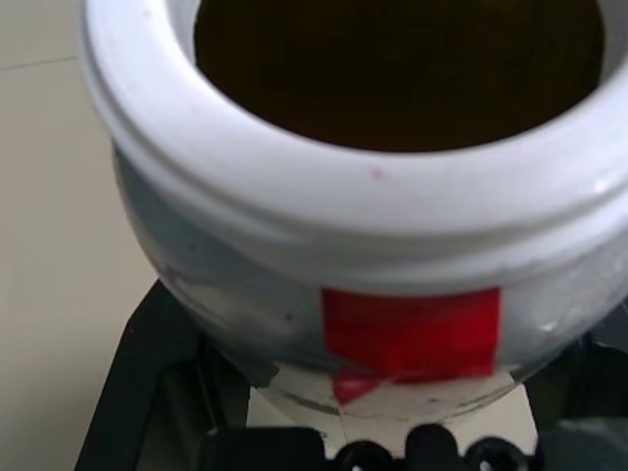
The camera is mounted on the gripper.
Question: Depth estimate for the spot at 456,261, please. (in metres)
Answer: 0.050 meters

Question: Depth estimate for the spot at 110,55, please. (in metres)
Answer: 0.054 meters

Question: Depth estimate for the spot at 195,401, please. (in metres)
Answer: 0.088 meters

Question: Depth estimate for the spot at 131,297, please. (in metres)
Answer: 0.244 meters

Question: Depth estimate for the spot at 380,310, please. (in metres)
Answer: 0.055 meters

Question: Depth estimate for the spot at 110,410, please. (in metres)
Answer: 0.078 meters

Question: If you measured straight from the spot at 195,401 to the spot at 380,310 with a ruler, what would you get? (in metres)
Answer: 0.043 meters

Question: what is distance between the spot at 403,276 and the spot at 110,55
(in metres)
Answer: 0.033 meters

